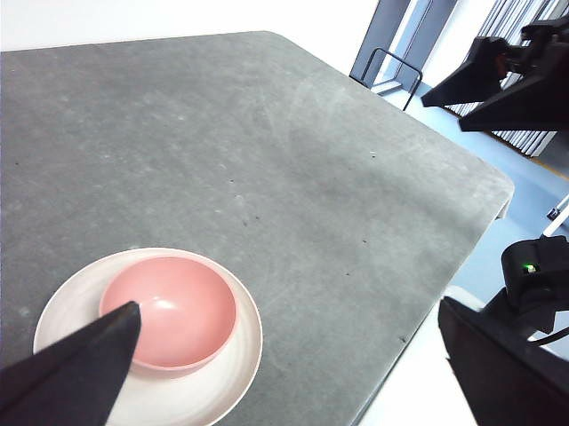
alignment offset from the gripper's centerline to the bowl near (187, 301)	Left by 113mm, down by 169mm.
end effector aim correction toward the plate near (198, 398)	Left by 85mm, down by 217mm.
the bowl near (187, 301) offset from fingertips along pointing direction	269mm.
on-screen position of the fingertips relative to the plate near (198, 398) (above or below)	Above.
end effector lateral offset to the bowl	Left by 113mm.
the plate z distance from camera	370mm.
